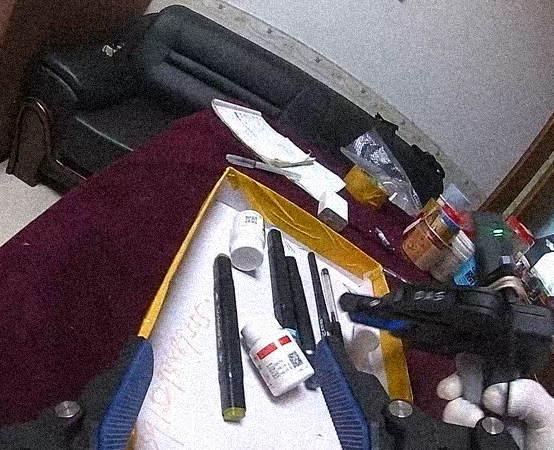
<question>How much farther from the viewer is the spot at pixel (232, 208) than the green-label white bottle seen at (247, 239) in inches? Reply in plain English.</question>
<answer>About 3.0 inches further away.</answer>
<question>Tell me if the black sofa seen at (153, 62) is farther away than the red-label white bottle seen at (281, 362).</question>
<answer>yes</answer>
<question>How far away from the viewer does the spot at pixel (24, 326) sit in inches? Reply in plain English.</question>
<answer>I'd say 5.7 inches.</answer>
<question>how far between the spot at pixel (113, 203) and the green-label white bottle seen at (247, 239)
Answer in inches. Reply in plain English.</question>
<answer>Best guess: 4.8 inches.</answer>
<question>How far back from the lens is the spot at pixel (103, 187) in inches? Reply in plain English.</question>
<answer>Approximately 10.7 inches.</answer>
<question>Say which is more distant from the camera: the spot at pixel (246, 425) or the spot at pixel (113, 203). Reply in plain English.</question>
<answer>My answer is the spot at pixel (113, 203).</answer>
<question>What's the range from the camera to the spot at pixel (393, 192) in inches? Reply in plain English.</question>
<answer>Its depth is about 55.7 inches.</answer>
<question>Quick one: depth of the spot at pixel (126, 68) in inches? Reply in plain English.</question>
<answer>50.0 inches or so.</answer>
